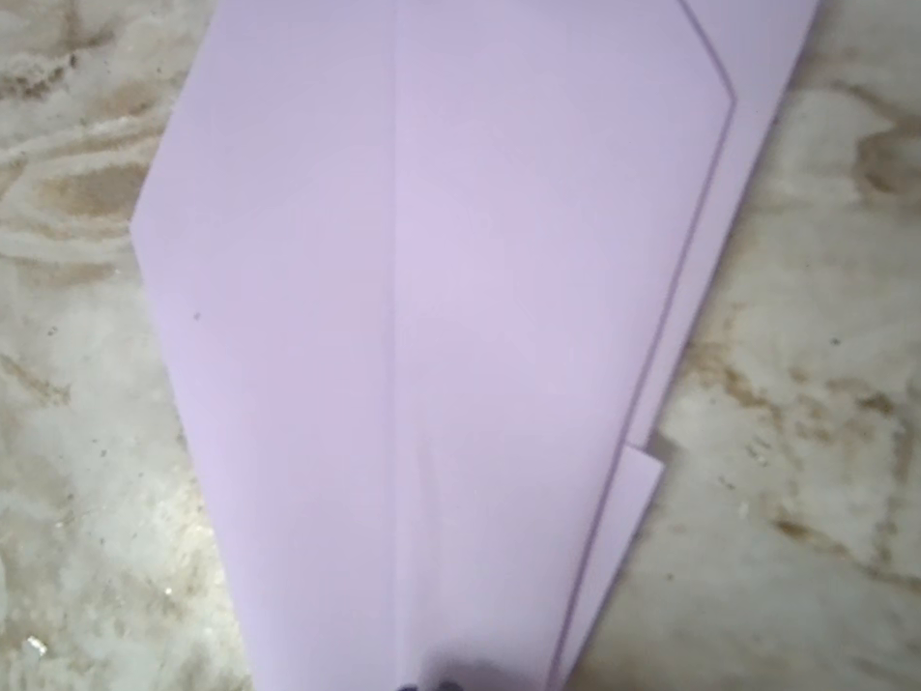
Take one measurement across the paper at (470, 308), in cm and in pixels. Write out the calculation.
Physical size ~ 9.8 cm
Opposite edges: (138, 203), (674, 373)
Size in the image = sqrt((674 - 138)**2 + (373 - 203)**2) = 562 px
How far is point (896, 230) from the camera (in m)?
0.088
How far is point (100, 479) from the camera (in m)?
0.119
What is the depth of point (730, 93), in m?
0.095
